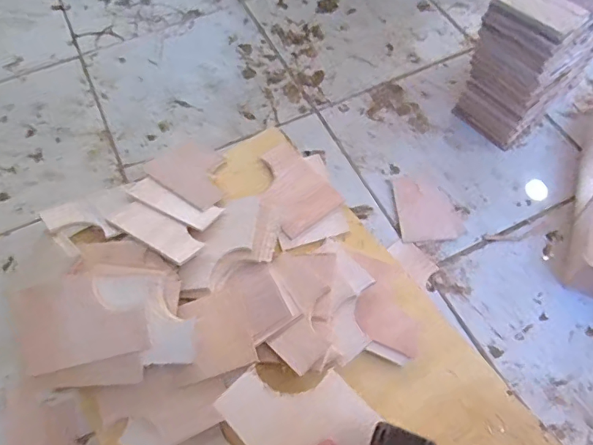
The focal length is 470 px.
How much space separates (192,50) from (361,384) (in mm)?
640

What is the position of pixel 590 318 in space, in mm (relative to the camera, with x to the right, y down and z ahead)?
(345, 112, 554)

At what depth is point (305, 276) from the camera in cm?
42.2

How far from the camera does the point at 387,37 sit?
2.612 feet

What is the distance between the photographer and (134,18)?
85.0 centimetres

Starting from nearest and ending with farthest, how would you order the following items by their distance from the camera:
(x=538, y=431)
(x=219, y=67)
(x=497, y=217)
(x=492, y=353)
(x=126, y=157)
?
(x=538, y=431) < (x=492, y=353) < (x=497, y=217) < (x=126, y=157) < (x=219, y=67)

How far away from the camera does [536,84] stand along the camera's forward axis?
57.2 centimetres

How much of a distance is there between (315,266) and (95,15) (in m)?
0.704

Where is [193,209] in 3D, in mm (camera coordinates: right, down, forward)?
(-102, -12, 470)

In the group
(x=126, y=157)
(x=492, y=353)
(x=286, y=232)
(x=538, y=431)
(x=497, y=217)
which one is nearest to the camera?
(x=538, y=431)

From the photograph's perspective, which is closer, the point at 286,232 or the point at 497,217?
the point at 286,232

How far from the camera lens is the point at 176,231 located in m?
0.452

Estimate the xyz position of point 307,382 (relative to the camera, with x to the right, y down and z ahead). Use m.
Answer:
(0.009, 0.124, 0.367)

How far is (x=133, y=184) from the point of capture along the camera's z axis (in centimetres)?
49.7

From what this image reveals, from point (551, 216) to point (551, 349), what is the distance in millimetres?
181

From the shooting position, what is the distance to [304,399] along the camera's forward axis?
0.303m

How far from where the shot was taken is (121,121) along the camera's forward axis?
0.732 meters

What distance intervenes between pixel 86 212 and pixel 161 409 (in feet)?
0.673

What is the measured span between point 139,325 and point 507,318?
1.379 ft

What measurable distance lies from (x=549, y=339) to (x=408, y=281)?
0.238m

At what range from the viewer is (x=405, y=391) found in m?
0.389

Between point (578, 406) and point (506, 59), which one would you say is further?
point (506, 59)

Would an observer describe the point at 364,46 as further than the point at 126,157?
Yes
